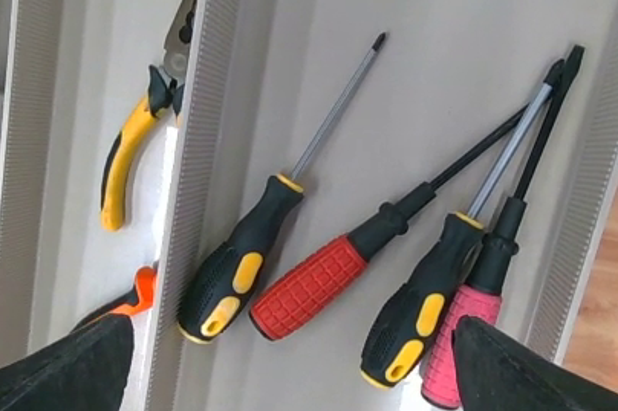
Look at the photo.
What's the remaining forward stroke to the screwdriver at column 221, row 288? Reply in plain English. Measured along the approach axis, the fingertips are short of the screwdriver at column 221, row 288 by 75 mm.
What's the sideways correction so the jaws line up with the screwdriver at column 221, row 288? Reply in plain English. The horizontal offset in the image from the tool tip to the screwdriver at column 221, row 288 is 35 mm to the left.
